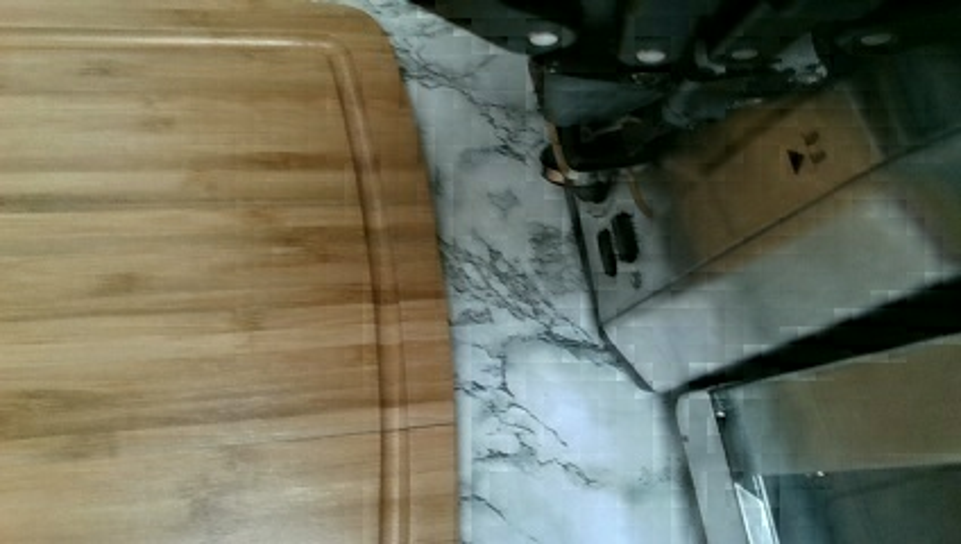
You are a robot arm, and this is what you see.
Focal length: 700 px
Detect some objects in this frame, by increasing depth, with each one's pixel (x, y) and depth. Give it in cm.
1. stainless steel appliance: [764, 230]; 16.2 cm
2. stainless steel appliance: [866, 449]; 16.6 cm
3. wooden cutting board: [223, 304]; 23.6 cm

